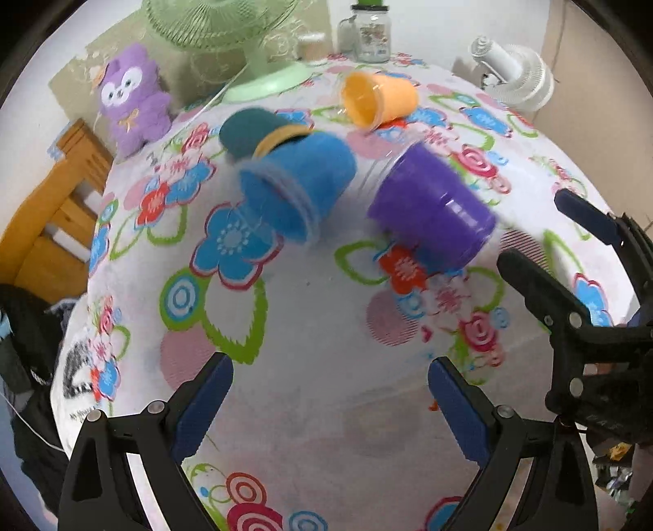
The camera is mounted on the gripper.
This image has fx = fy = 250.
**Question:** What's the distance to the spot at 344,331 from the camera position?
**Answer:** Around 16 centimeters.

**Question:** Quick one: depth of the spot at 419,318?
**Answer:** Around 16 centimeters.

**Question:** How far is the spot at 269,74 to the spot at 344,331?
**Answer:** Around 45 centimeters.

**Question:** How far does the spot at 214,473 lie from the point of view of this shot?
**Answer:** Around 13 centimeters.

